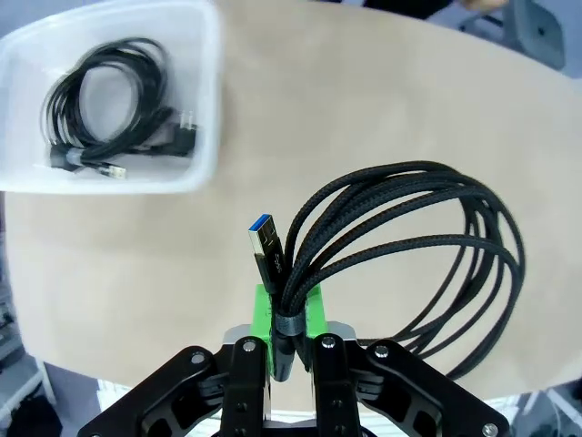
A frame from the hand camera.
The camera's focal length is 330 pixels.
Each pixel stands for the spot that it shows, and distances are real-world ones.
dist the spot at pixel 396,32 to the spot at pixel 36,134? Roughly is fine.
54 cm
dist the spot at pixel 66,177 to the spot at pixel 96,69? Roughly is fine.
16 cm
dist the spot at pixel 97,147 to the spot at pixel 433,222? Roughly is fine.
43 cm
